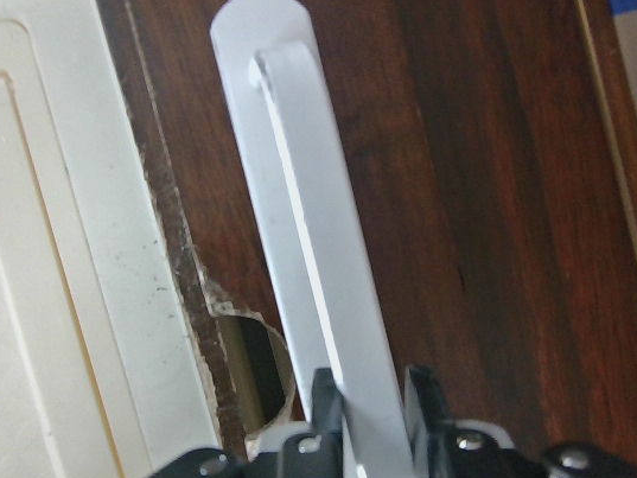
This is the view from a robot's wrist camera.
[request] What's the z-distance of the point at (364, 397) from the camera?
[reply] about 13.6 cm
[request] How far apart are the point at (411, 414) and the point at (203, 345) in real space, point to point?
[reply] about 10.7 cm
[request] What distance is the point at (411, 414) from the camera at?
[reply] about 13.0 cm
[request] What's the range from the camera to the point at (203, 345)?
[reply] about 21.4 cm
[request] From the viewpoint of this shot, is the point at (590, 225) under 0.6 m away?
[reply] yep
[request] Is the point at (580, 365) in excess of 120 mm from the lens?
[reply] yep
